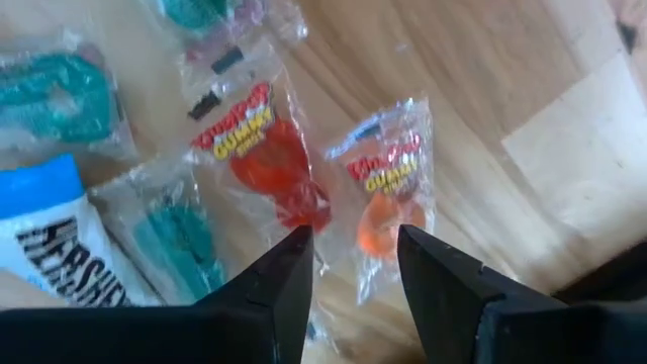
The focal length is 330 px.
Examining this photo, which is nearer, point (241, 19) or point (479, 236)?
point (241, 19)

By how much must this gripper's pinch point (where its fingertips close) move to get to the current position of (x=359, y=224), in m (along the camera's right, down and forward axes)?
(0.000, -0.003, 0.013)

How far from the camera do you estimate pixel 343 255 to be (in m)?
0.13

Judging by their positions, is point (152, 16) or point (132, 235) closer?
point (152, 16)

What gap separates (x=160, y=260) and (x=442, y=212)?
0.11 meters

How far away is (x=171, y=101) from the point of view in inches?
3.86

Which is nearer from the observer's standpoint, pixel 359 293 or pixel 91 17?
pixel 91 17

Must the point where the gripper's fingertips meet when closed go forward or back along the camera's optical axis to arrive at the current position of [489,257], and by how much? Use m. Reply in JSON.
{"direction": "forward", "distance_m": 0.031}

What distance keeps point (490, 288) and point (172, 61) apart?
9.9 cm

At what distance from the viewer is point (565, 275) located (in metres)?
0.15

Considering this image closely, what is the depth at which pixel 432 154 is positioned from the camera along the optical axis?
0.11m

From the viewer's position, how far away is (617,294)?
14.1 centimetres

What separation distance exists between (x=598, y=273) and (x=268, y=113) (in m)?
0.16

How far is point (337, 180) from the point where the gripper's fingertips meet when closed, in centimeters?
2.1

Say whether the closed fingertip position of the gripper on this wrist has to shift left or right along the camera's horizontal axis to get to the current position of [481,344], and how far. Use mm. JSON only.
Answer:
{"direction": "right", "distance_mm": 17}

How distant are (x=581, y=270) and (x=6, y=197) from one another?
214 mm

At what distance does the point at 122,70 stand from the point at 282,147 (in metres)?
0.05

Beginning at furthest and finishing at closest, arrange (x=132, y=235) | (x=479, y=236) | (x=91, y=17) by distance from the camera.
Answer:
(x=479, y=236)
(x=132, y=235)
(x=91, y=17)

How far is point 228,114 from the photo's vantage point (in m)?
0.10

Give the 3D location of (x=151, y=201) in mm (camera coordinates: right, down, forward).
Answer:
(-61, 6, 111)

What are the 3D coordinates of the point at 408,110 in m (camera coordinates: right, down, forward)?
(0.025, -0.023, 0.106)

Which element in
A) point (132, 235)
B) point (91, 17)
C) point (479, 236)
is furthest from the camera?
point (479, 236)

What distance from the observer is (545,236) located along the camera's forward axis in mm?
137

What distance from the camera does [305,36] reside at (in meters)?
0.09

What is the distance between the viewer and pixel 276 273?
70 millimetres

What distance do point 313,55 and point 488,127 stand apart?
64 millimetres

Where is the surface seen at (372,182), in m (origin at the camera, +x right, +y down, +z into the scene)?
(0.015, 0.000, 0.115)
